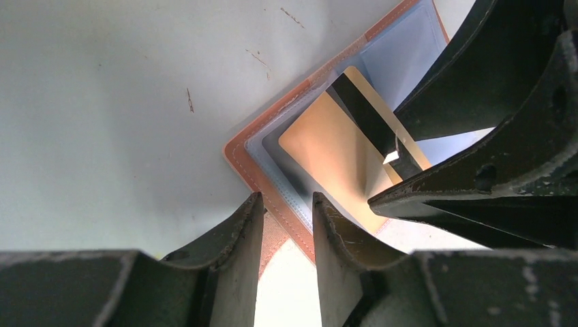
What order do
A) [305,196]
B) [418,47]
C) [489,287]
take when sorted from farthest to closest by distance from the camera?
[418,47] → [305,196] → [489,287]

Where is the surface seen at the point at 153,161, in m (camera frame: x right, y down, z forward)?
(-0.061, -0.001, 0.130)

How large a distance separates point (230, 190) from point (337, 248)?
8.0cm

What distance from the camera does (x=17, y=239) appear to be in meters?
0.113

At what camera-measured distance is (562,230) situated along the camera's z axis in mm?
96

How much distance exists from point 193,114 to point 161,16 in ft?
0.140

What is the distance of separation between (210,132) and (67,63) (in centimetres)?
6.0

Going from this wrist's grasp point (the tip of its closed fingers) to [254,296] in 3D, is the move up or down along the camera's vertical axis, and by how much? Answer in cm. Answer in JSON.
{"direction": "down", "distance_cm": 3.1}

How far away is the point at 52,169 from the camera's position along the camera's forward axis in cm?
11.5

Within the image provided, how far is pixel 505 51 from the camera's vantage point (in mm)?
110

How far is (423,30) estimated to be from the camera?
0.608ft

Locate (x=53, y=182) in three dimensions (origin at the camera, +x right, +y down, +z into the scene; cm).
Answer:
(-9.4, 0.7, 11.6)

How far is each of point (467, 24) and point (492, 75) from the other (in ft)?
0.077

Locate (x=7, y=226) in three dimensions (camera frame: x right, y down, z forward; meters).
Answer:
(-0.108, 0.024, 0.111)

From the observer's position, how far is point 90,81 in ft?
0.382

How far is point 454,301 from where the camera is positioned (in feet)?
0.099

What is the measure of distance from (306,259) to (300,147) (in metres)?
0.067

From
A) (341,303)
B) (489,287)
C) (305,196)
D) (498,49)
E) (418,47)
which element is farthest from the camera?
(418,47)

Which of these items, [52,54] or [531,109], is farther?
[52,54]

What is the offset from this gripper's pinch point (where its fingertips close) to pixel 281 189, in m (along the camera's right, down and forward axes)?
(-0.003, -0.004, 0.008)

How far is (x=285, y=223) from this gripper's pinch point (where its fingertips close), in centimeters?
1.9

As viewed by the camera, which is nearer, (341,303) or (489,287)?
(489,287)

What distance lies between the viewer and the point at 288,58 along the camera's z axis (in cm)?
15.0

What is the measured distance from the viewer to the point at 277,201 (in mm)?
157

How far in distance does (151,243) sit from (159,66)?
0.080 meters

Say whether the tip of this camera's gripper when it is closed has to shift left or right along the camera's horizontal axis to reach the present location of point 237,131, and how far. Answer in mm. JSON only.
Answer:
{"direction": "left", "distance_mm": 24}

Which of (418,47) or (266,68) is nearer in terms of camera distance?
(266,68)
